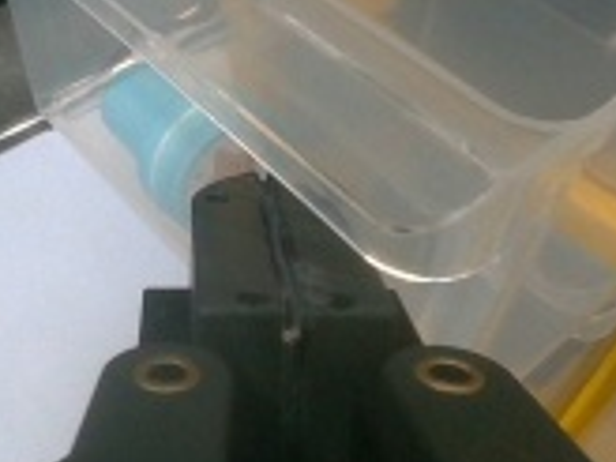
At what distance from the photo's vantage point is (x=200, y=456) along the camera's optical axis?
6.3 centimetres

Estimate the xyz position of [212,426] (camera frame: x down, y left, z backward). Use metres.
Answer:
(0.016, 0.008, -0.067)

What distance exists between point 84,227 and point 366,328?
0.361 metres

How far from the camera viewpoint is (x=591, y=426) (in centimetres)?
22.2

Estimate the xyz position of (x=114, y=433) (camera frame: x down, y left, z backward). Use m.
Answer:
(0.016, 0.016, -0.064)

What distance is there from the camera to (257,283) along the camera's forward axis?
89 mm

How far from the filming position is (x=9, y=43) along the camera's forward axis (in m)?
1.373

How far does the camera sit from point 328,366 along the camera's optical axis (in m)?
0.084

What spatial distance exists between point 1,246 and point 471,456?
15.21 inches

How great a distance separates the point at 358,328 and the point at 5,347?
13.05 inches

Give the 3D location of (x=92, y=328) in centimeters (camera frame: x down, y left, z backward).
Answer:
(4.7, 10.5, -38.6)

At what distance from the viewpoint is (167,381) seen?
73 mm

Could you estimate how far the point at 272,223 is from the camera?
0.108 meters

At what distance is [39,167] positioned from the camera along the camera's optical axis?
446 mm

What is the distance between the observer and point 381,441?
7.6 centimetres
